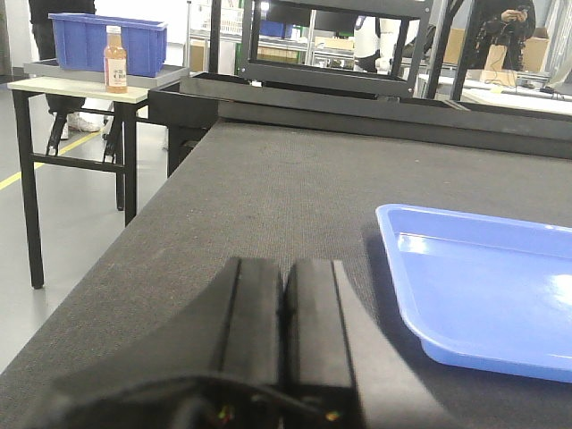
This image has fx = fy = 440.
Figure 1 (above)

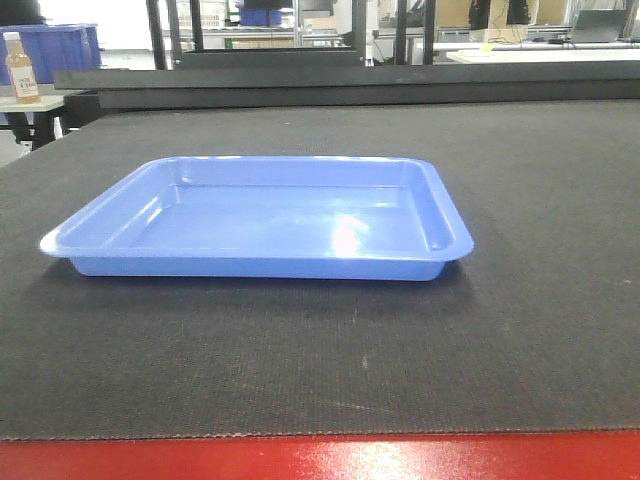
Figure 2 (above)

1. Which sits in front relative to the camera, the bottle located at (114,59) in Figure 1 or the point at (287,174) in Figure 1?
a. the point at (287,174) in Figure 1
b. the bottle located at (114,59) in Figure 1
a
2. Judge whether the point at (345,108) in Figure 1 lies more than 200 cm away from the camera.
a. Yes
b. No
b
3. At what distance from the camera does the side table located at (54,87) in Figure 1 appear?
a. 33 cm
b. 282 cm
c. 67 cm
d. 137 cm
d
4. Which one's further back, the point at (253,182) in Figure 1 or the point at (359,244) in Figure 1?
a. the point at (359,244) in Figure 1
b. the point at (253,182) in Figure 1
b
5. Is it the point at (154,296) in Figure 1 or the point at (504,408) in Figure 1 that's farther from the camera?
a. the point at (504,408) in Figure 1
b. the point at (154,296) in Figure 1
b
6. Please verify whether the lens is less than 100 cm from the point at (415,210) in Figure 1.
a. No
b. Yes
b
